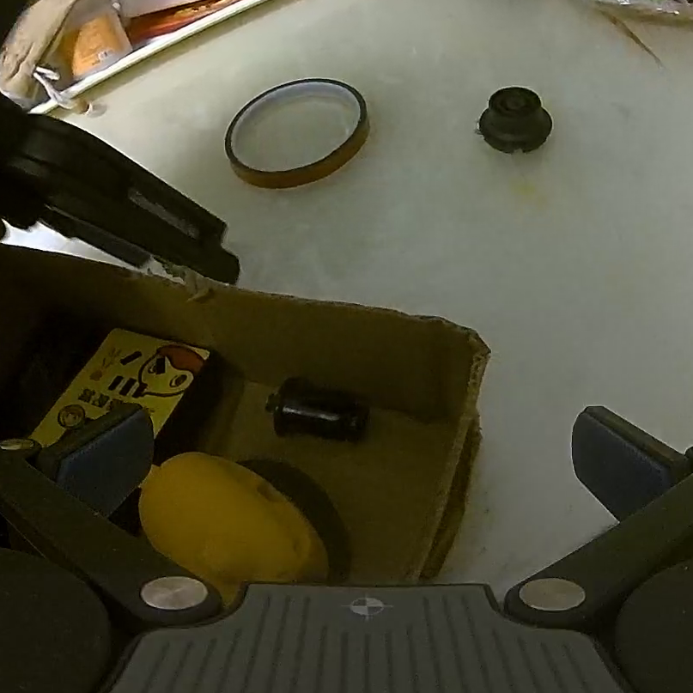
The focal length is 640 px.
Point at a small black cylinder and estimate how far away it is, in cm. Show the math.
Location: (321, 411)
Opposite edges: (266, 405), (369, 415)
Apparent span = sqrt((369 - 266)**2 + (415 - 405)**2) = 103 px
Real span ~ 4.2 cm
Distance = focal length * real span / apparent span = 640 * 4.2 / 103 = 26.1 cm
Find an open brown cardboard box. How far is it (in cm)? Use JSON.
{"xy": [417, 338], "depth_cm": 20.8}
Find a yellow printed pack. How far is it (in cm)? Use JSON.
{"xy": [134, 381], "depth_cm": 25.1}
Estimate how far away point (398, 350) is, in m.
0.22
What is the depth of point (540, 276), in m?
0.30
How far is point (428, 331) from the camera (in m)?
0.20
